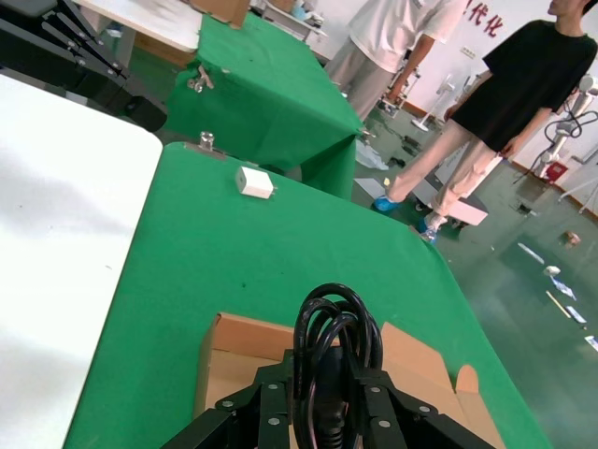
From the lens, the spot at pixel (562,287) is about 344.4 cm away.
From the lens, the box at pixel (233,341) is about 35.9 cm away.
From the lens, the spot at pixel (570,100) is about 258.5 cm away.
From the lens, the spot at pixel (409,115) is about 612.6 cm away.
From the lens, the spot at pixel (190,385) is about 33.2 cm away.
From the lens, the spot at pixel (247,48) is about 133.1 cm away.
